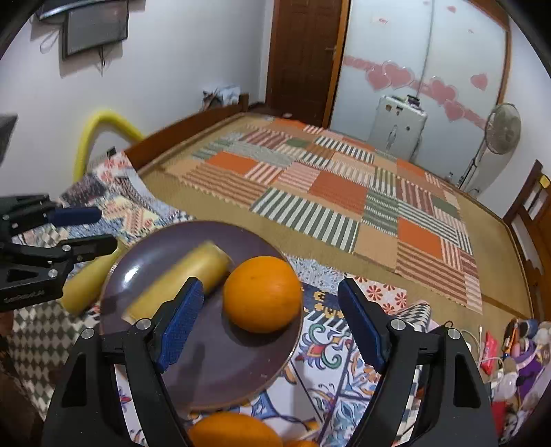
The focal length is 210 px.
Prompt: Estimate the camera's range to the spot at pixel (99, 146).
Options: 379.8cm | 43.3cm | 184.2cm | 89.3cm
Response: 89.3cm

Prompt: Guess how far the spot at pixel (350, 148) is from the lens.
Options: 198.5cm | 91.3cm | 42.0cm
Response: 91.3cm

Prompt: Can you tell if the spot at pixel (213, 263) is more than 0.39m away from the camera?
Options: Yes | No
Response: No

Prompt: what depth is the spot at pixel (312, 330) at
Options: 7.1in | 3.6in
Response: 7.1in

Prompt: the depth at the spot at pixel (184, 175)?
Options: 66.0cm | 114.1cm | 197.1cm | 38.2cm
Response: 66.0cm

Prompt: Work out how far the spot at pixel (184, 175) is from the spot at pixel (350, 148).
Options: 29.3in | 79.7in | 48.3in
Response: 29.3in

